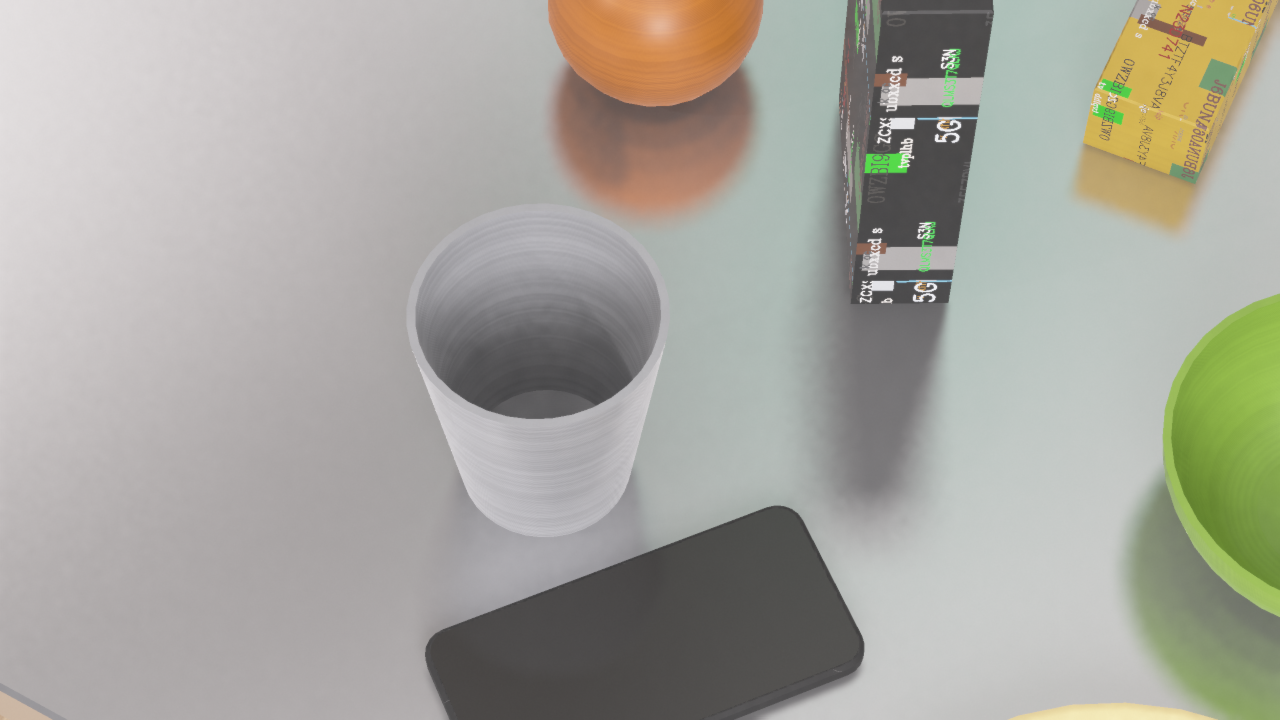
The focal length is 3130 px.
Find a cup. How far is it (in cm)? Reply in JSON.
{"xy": [540, 353], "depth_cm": 114.5}
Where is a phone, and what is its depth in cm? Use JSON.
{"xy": [660, 634], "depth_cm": 110.5}
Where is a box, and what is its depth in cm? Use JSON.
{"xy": [908, 141], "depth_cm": 109.4}
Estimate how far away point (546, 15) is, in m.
1.26
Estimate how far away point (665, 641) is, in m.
1.10
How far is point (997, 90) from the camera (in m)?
1.24
